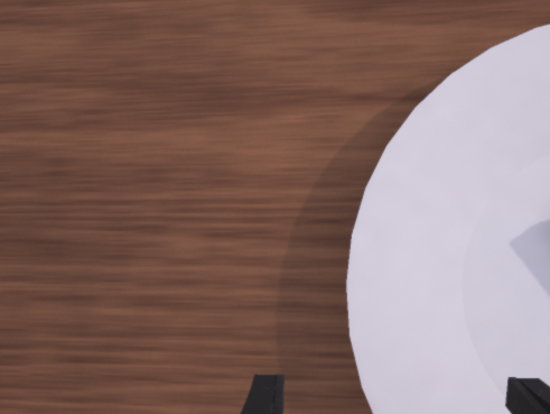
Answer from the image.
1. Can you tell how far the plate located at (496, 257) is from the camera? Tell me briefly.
About 16.8 centimeters.
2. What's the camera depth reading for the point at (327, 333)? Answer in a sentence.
The camera is 17.7 centimeters from the point at (327, 333).
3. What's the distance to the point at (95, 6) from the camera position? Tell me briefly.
Around 21.5 centimeters.
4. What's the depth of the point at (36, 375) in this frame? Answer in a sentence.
The point at (36, 375) sits about 19.3 centimeters away.
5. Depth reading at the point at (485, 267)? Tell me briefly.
16.8 centimeters.
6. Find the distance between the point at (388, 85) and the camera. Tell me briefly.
About 18.9 centimeters from the camera.
